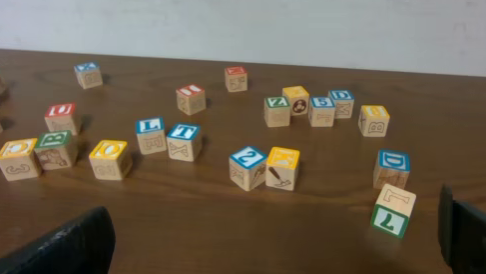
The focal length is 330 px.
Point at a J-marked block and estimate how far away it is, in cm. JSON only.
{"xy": [111, 158], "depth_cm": 32.4}
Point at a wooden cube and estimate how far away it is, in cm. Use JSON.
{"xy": [394, 202], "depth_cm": 28.7}
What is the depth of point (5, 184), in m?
0.331
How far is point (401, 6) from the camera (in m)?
0.545
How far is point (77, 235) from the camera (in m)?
0.077
